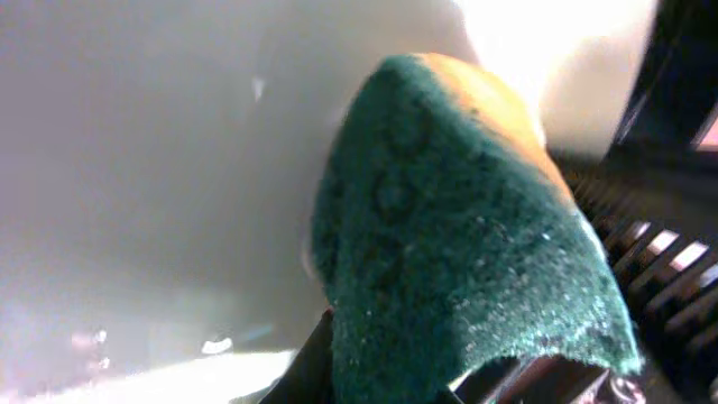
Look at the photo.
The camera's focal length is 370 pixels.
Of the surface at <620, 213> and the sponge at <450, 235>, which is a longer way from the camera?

The surface at <620, 213>.

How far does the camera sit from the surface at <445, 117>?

2.5 inches.

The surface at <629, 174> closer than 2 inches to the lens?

No.

